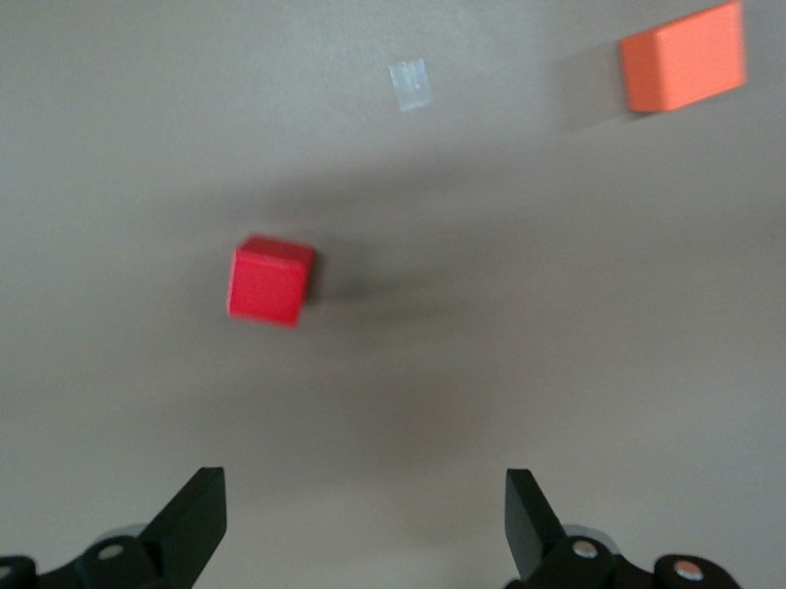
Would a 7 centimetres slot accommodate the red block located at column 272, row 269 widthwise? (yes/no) Yes.
